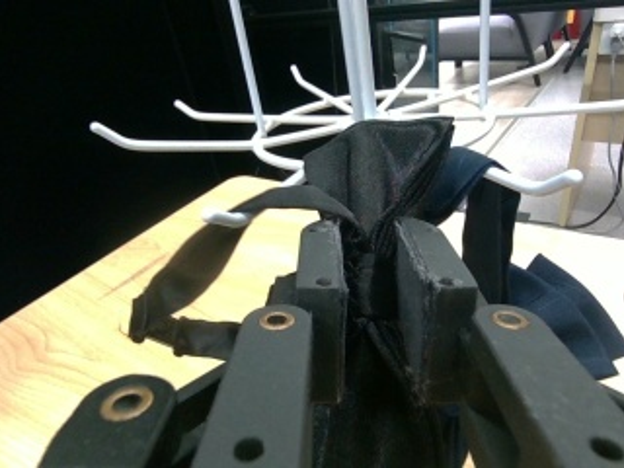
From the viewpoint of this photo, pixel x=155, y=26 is 1145 millimeters away.
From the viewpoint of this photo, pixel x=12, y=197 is 963 millimeters away.
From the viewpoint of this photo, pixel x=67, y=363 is 382 millimeters away.
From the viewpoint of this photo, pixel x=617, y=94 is 1154 millimeters away.
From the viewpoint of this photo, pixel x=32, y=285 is 1031 millimeters away.
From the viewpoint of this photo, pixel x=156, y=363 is 363 millimeters away.
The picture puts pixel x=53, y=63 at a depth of 974 millimeters.
